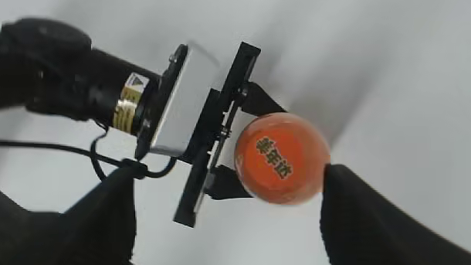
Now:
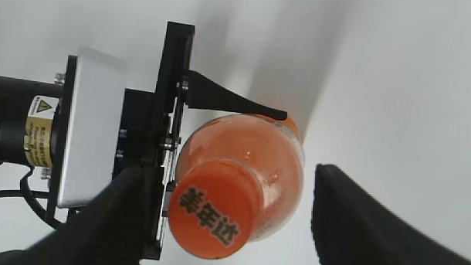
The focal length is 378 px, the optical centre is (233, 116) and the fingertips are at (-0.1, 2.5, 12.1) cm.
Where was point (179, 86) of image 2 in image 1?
[239, 92]
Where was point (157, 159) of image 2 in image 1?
[209, 143]
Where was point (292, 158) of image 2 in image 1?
[324, 152]
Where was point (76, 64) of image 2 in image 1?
[187, 51]
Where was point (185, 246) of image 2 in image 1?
[254, 174]
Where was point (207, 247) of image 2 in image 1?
[268, 178]
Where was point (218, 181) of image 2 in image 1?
[285, 135]
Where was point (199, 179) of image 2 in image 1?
[272, 132]
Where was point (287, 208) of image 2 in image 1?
[306, 193]
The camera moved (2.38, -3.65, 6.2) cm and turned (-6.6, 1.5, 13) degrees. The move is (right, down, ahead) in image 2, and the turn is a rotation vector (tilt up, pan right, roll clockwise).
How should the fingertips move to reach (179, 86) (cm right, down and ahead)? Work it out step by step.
Match in image 1: (239, 92)
Lens distortion: small
Without the rotation = (239, 92) rotated by (6.6, -1.5, -13) degrees = (219, 49)
Disparity in x = 219 - 179 = 40 px
Pixels from centre = 219 - 233 = -14 px
Depth = (focal length × move right - pixels from centre × move ahead) / disparity = (378 × 2.38 - (-14) × 6.2) / 40 = (899.64 - (-86.8)) / 40 = 986.44 / 40 = 24.7 cm
Right of the camera = (x - centre x) × depth / focal length = (179 - 233) × 24.7 / 378 = -3.5 cm
Down from the camera = (y - centre y) × depth / focal length = (86 - 116) × 24.7 / 378 = -2.0 cm
Offset = (right, down, depth) - fingertips = (-3.5, -2.0, 24.7) - (-0.1, 2.5, 12.1) = (-3.4, -4.5, 12.6) cm
Is that point where the fingertips would close? no
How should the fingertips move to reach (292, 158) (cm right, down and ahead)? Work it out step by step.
Match in image 1: (324, 152)
Lens distortion: small
Without the rotation = (324, 152) rotated by (6.6, -1.5, -13) degrees = (314, 89)
Disparity in y = 89 - 158 = -69 px
Pixels from centre = 89 - 116 = -27 px
Depth = (focal length × move down - pixels from centre × move ahead) / disparity = (378 × (-3.65) - (-27) × 6.2) / (-69) = (-1379.7 - (-167.4)) / (-69) = -1212.3 / (-69) = 17.6 cm
Right of the camera = (x - centre x) × depth / focal length = (292 - 233) × 17.6 / 378 = 2.7 cm
Down from the camera = (y - centre y) × depth / focal length = (158 - 116) × 17.6 / 378 = 2.0 cm
Offset = (right, down, depth) - fingertips = (2.7, 2.0, 17.6) - (-0.1, 2.5, 12.1) = (2.8, -0.5, 5.5) cm
Is that point where the fingertips would close? no
